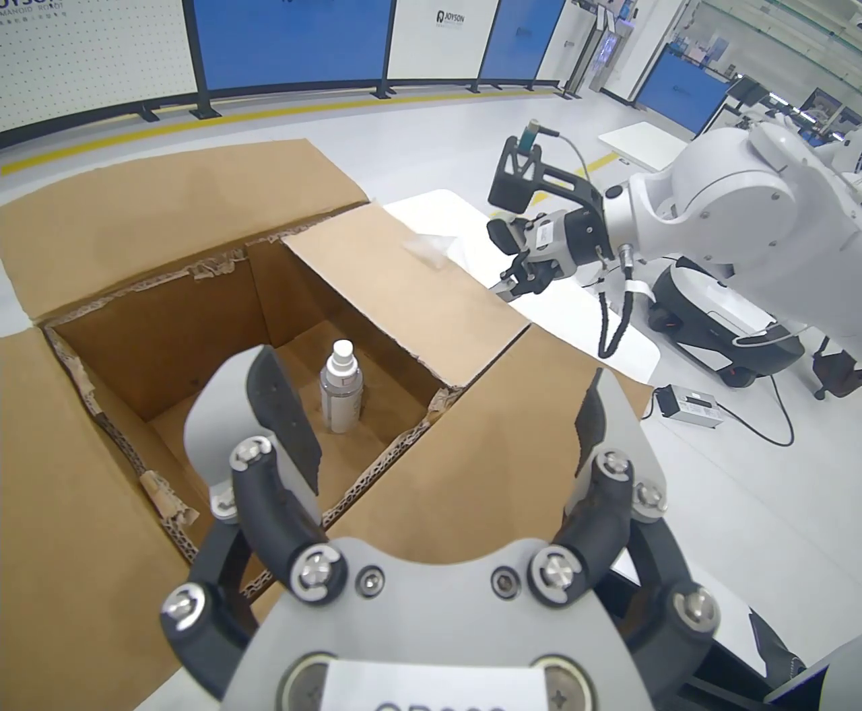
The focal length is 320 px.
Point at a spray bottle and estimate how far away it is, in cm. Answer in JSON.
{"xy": [343, 393], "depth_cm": 28.9}
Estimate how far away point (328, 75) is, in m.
2.229
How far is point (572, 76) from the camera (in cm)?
443.5
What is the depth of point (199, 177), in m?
0.285
